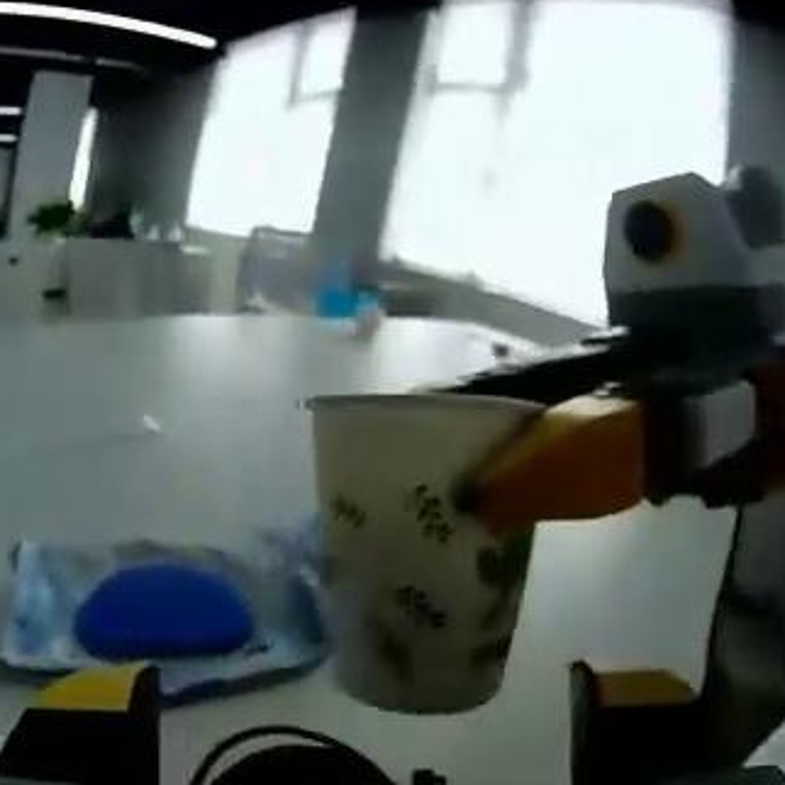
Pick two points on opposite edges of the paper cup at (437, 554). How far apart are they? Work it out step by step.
True size ≈ 5.3 cm
Opposite edges: (323, 554), (530, 554)
Size in pixels = 530 − 323 = 207 px
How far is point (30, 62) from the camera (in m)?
3.294
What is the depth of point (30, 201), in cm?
408.4
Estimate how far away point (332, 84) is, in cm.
283.0
